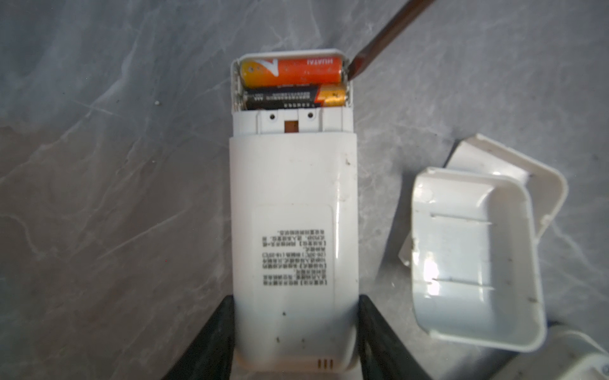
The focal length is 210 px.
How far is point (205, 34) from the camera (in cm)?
11.0
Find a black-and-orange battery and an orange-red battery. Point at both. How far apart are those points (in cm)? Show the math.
Black-and-orange battery: at (320, 95), depth ≈ 8.8 cm
Orange-red battery: at (311, 70), depth ≈ 8.7 cm
Offset in the image plane ≈ 1.0 cm
Depth offset = 8.8 − 8.7 = 0.1 cm
Distance = √(offset in the image plane² + depth offset²) = √(1.0² + 0.1²) = 1.0 cm
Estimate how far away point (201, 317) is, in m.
0.11
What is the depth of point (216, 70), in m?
0.11
